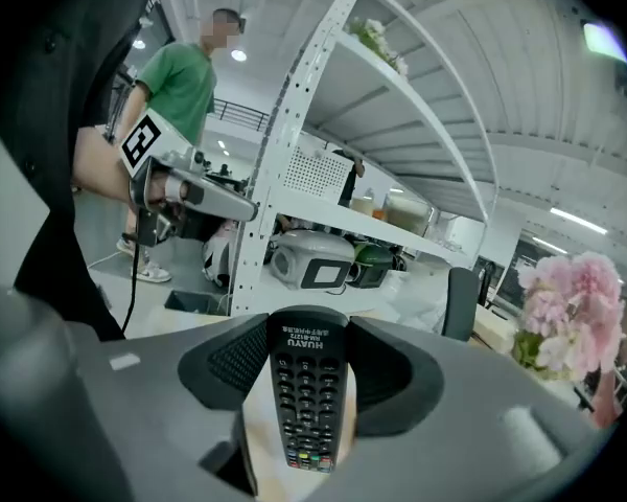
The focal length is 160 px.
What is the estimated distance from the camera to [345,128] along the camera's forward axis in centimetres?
67.1

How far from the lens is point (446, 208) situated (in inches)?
53.32

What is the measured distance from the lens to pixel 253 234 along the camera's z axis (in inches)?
11.52

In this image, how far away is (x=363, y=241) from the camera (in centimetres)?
94.8

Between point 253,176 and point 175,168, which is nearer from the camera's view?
point 175,168

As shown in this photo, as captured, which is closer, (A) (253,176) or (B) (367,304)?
(A) (253,176)

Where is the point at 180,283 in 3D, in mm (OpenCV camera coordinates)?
(-890, 236, 866)

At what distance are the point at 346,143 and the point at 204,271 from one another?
4.188ft

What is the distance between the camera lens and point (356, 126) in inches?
24.22

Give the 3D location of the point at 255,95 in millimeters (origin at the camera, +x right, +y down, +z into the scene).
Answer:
(-1902, -5108, 3656)

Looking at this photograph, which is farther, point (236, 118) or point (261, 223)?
point (236, 118)

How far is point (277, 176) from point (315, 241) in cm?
37.1

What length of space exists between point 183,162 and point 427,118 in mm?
652

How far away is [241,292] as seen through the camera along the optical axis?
1.093 ft

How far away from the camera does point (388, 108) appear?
0.41m

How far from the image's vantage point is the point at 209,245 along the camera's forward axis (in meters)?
0.94

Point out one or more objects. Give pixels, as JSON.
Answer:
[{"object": "slim black buttoned remote", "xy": [310, 402]}]

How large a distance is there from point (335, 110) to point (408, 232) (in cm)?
58.9
